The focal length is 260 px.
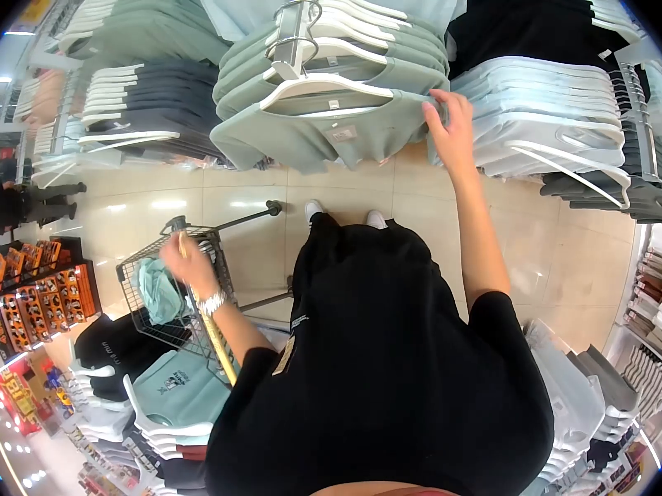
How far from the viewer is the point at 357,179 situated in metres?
1.37

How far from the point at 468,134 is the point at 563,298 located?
1997 mm

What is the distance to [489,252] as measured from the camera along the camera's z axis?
13.31 inches

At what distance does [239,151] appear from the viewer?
53.2 centimetres

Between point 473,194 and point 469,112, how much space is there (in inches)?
5.17

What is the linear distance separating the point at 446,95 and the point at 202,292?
532mm

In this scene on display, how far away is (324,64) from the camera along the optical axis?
349 millimetres

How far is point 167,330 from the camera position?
3.256 ft

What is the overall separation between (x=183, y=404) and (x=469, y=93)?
4.175 feet

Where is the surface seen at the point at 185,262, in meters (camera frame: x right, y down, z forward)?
(-0.268, 0.025, 0.415)

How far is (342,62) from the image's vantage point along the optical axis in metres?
0.36

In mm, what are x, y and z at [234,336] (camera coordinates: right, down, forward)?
(-177, 160, 424)

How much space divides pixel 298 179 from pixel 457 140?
1.18m

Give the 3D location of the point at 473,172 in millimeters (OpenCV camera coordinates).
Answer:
(215, -115, 332)

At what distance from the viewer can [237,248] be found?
1604mm

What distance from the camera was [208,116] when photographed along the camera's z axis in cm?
49.9

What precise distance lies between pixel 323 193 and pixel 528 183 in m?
1.23

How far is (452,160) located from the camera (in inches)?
13.08
